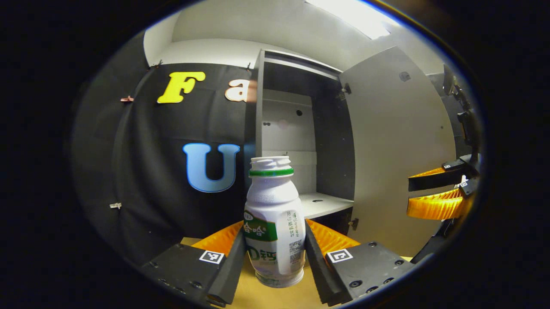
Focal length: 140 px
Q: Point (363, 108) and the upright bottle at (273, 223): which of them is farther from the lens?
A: point (363, 108)
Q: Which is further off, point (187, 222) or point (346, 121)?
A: point (187, 222)
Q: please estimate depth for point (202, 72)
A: about 72.7 centimetres
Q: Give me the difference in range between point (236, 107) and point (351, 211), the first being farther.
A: about 37.7 centimetres
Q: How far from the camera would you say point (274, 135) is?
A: about 66.7 centimetres
